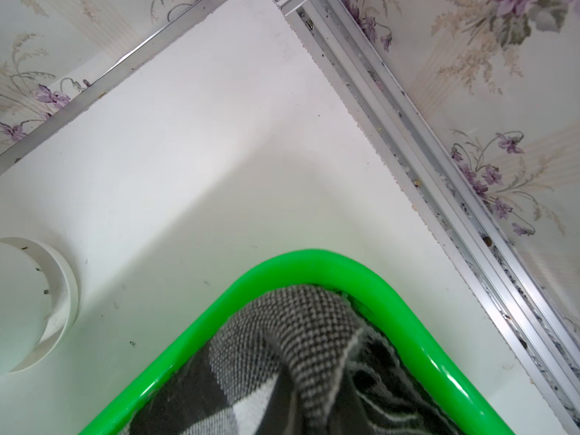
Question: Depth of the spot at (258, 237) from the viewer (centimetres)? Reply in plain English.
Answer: Close to 23.9 cm.

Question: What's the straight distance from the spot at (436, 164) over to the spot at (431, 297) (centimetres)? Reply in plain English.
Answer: The distance is about 13.8 cm.

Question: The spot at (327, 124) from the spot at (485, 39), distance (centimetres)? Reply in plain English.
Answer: Approximately 12.9 cm.

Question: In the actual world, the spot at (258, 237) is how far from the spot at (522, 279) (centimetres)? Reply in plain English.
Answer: They're about 29.5 cm apart.

